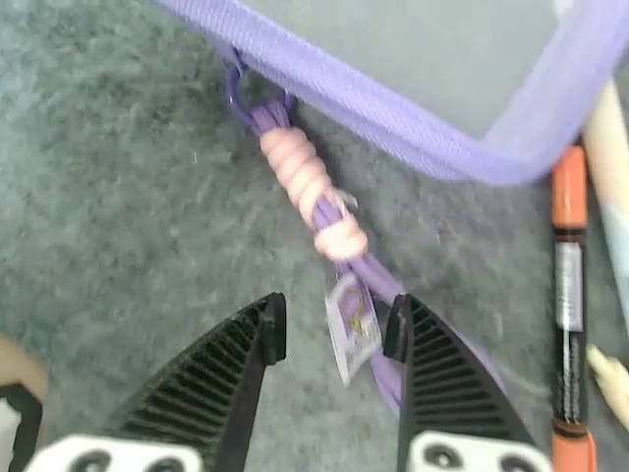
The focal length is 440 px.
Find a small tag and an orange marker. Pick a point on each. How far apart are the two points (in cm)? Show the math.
Small tag: at (352, 322), depth: about 15.4 cm
Orange marker: at (573, 442), depth: about 15.6 cm
Gap across the image: about 8.9 cm
Depth gap = 15.6 - 15.4 = 0.2 cm
Distance = sqrt(gap across the image^2 + depth gap^2) = sqrt(8.9^2 + 0.2^2) = 8.9 cm
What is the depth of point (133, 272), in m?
0.162
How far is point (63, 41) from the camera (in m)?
0.156
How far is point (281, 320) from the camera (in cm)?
12.5
